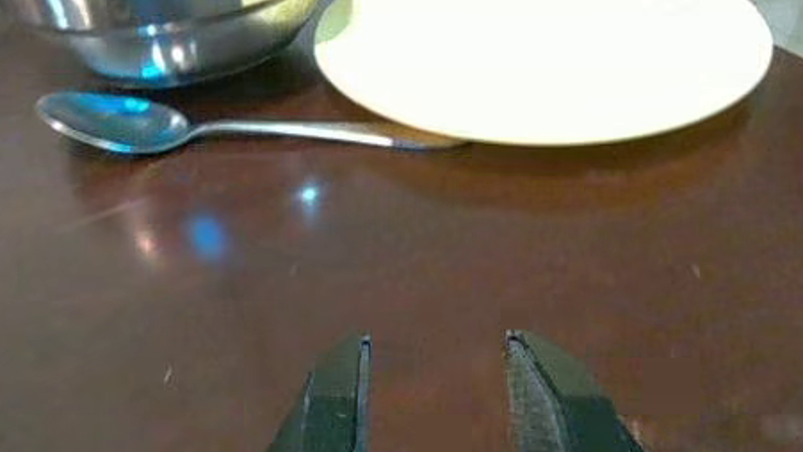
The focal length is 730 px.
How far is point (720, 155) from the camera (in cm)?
29.0
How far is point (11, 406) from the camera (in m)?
0.221
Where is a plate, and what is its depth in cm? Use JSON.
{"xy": [510, 45], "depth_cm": 37.7}
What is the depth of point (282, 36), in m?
0.357
